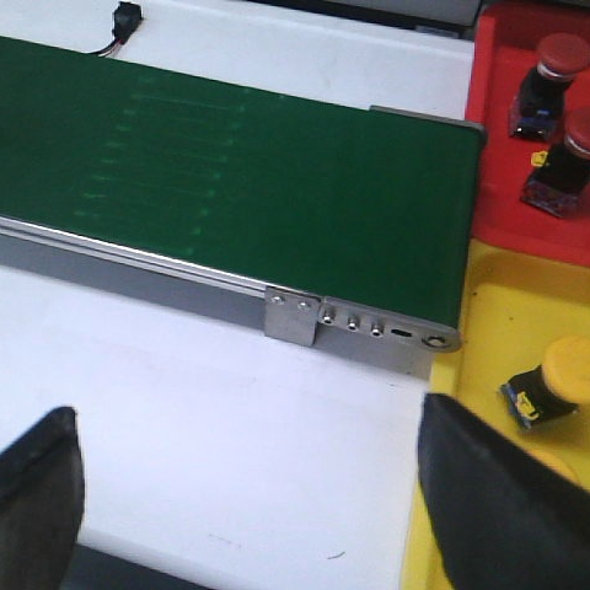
- Euclidean distance to the yellow button at (580, 371) from fingertips: 0.26 meters
- fingertip proximity the yellow tray at (525, 301) or the red button at (563, 52): The yellow tray
